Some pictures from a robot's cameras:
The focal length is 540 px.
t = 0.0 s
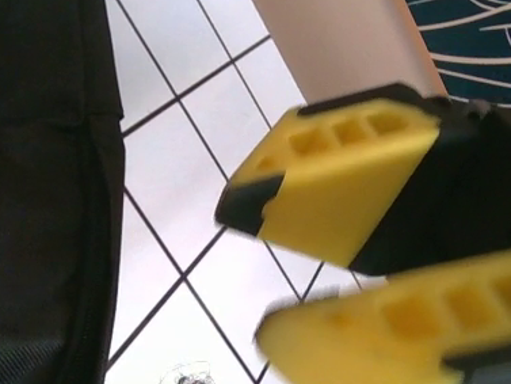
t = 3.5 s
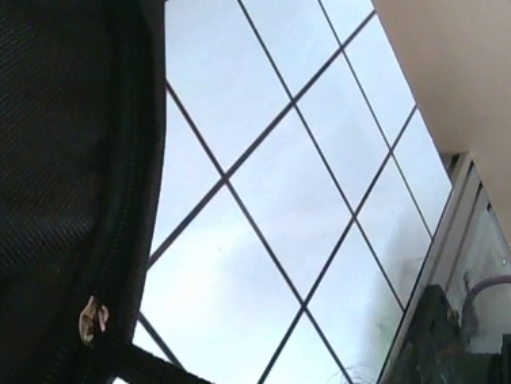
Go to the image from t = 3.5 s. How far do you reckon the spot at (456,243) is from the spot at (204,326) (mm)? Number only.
366
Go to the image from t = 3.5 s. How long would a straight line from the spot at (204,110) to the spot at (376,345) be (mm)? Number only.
222
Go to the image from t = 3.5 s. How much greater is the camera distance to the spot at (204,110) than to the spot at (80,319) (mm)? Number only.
147
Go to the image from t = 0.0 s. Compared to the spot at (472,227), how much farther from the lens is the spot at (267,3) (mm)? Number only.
460
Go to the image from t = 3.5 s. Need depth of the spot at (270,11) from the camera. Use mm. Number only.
387
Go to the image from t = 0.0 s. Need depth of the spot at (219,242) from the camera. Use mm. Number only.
402
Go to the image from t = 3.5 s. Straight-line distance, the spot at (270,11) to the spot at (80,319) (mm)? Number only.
284
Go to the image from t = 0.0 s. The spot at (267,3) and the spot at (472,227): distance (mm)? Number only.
514
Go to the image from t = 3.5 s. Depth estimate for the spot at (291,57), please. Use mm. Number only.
395
